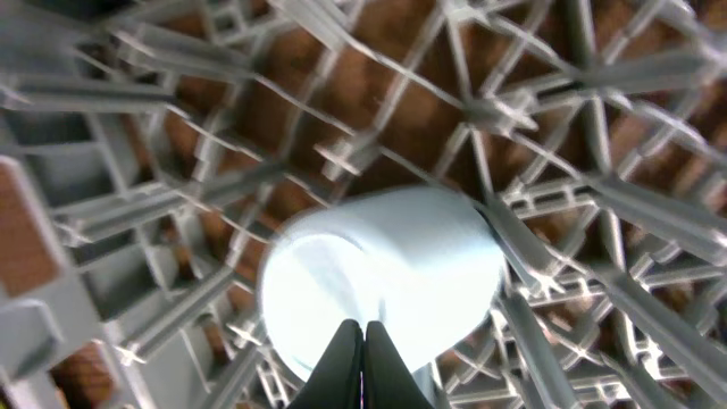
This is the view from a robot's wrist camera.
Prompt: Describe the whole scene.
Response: A pale, smooth cup lies on its side in a grey rack made of crossing bars and upright prongs. A brown surface shows through the gaps in the rack. Two dark, pointed fingertips reach in from the bottom edge of the photo.

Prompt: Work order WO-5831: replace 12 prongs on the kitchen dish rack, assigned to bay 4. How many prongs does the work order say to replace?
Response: The work order says to replace 12 prongs.

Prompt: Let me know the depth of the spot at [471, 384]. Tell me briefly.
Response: The depth is 0.219 meters.

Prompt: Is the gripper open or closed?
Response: The gripper looks closed, with its two dark fingertips together.

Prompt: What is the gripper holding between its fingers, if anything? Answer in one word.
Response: Nothing

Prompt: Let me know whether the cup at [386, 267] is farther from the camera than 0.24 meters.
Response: no

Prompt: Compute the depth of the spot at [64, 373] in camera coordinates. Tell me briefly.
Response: 0.286 meters.

